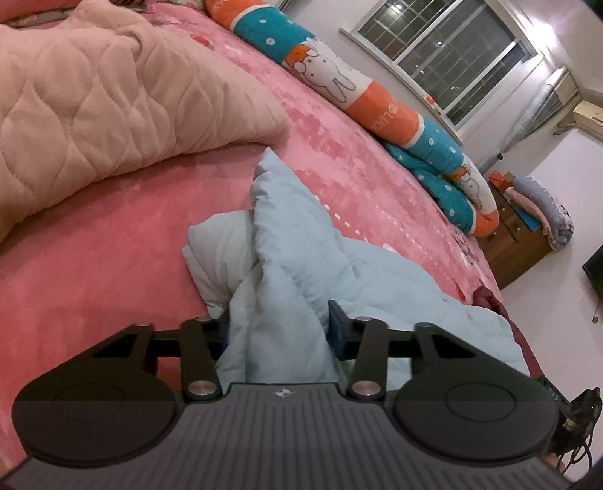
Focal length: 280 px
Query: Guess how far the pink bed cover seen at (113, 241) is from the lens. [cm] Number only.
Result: 13.5
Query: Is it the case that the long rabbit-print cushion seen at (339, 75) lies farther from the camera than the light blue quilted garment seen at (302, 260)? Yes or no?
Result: yes
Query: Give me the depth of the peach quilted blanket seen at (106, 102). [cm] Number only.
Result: 10.7
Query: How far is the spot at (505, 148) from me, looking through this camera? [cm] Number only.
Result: 169.7
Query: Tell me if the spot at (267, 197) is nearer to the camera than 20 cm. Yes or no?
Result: yes
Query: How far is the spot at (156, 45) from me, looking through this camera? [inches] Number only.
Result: 5.0
